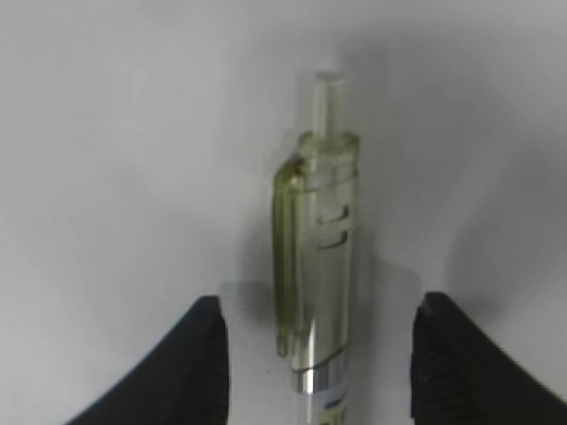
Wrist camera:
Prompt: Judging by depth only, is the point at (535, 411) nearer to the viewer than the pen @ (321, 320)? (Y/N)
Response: Y

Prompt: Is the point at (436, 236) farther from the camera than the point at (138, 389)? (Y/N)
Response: Y

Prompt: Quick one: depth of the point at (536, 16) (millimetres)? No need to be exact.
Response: About 100 mm

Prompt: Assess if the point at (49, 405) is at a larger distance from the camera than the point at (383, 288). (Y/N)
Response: Y

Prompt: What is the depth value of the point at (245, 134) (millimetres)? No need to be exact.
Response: About 115 mm

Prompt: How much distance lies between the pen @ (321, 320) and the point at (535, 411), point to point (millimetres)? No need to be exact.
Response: About 47 mm

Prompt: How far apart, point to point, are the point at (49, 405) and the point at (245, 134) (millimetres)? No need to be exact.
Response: About 83 mm

